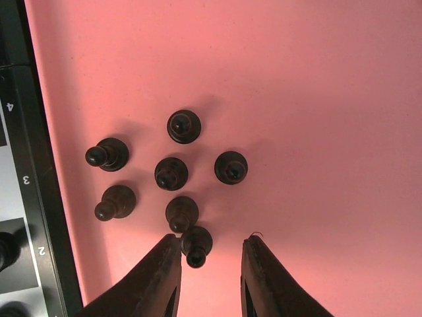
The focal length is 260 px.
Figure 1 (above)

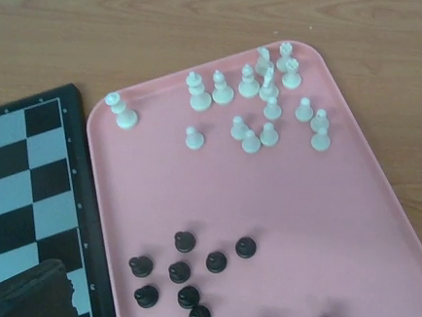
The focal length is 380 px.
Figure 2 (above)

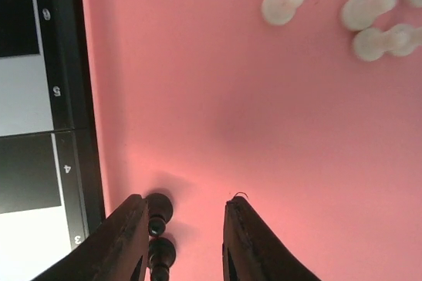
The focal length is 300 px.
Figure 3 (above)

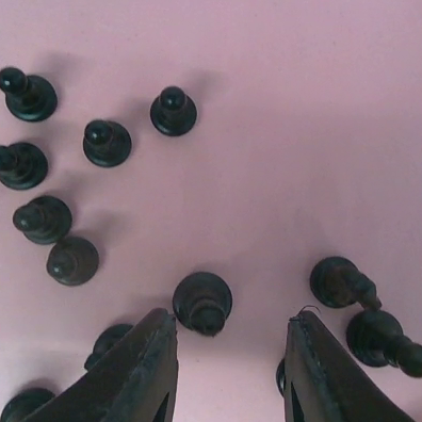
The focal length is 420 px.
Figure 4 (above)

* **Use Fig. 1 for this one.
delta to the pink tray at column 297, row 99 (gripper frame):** Right 3.9cm, up 4.4cm, forward 5.3cm
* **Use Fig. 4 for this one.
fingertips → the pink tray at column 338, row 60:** 10.9cm
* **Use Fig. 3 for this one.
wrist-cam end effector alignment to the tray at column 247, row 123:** Right 2.7cm, up 0.1cm
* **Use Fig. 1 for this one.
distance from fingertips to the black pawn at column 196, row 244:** 1.9cm
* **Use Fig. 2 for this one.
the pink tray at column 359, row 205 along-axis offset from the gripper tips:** 18.3cm
